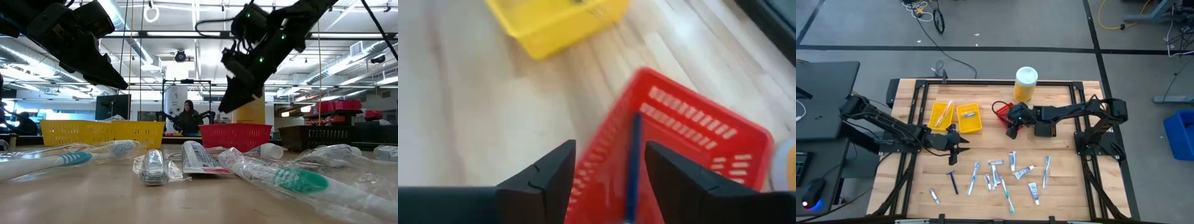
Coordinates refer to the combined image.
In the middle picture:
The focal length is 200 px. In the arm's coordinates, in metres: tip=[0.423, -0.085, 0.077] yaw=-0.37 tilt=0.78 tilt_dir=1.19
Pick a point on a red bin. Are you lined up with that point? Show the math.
Red bin: pixel (696, 130)
Going straight down, the gripper lands at: (605, 170)
Gap right in the image ≈ 0.083 m
Gap up in the image ≈ 0.034 m
Image right, in the arm's axes = (cos(yaw), sin(yaw)) = (cos(-0.37), sin(-0.37)) = (0.932, -0.362)
Image up, in the arm's axes = (-sin(yaw), cos(yaw)) = (0.362, 0.932)
Move = gap right × image right + gap up × image up = 0.083 × (0.932, -0.362) + 0.034 × (0.362, 0.932) = (0.090, 0.002) m
New position = tip + move = (0.423, -0.085) + (0.090, 0.002) = (0.513, -0.083) m
Distance to move = √(0.090² + 0.002²) = 0.090 m
Lined up (within 0.02 m)? 0.090 ≥ 0.02, so no
